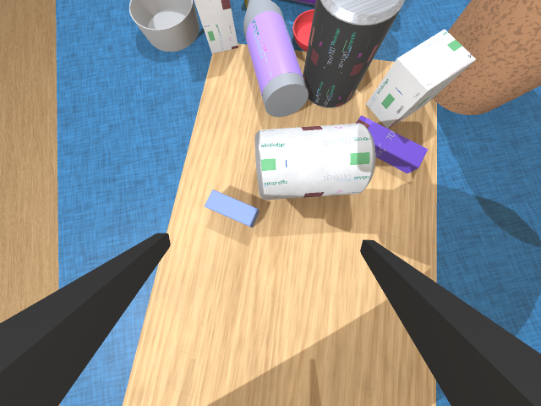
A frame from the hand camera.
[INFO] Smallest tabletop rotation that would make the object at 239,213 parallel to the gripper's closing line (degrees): 21
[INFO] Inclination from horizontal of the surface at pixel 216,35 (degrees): 90
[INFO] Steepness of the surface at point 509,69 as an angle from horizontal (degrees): 87
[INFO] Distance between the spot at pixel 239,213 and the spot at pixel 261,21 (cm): 22.6
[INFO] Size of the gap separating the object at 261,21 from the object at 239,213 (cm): 11.7
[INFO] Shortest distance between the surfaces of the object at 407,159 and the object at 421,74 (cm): 1.5
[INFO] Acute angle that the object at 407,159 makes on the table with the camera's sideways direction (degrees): 32
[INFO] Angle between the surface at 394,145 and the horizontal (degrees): 0
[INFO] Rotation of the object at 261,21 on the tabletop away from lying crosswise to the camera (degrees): 76
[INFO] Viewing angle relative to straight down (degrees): 11
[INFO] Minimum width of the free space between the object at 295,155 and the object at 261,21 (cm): 4.2
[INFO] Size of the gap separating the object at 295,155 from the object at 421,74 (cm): 6.4
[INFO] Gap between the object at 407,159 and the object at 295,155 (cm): 1.1
